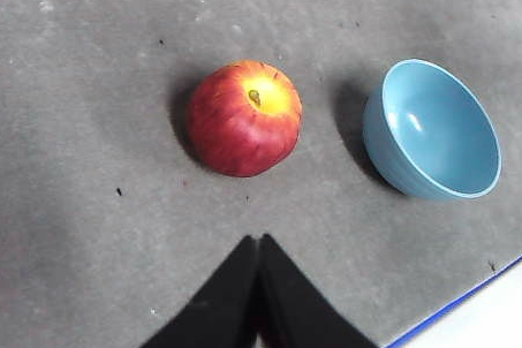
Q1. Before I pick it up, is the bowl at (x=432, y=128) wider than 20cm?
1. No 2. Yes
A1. 1. No

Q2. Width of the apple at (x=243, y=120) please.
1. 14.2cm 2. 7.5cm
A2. 2. 7.5cm

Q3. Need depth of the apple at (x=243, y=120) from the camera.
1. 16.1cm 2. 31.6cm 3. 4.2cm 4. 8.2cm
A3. 2. 31.6cm

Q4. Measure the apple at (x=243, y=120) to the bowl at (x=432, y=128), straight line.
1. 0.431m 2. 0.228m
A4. 2. 0.228m

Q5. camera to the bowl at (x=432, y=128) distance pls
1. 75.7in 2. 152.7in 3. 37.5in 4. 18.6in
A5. 4. 18.6in

